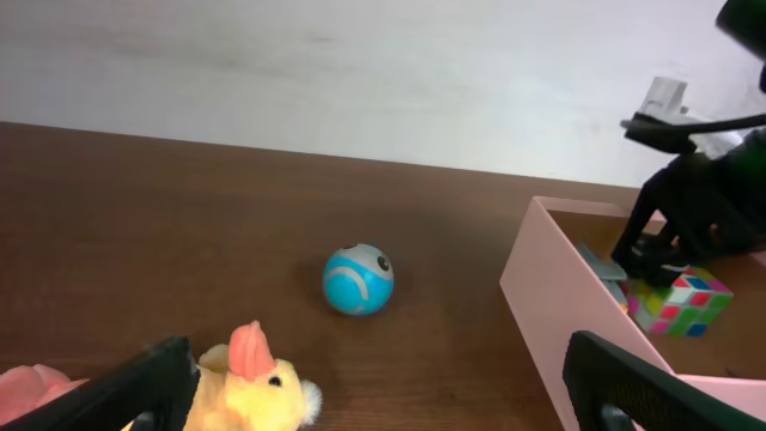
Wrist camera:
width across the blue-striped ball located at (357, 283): 5.5cm
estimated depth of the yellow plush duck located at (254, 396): 20.7cm
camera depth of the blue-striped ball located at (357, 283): 29.7cm
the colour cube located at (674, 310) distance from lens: 33.4cm
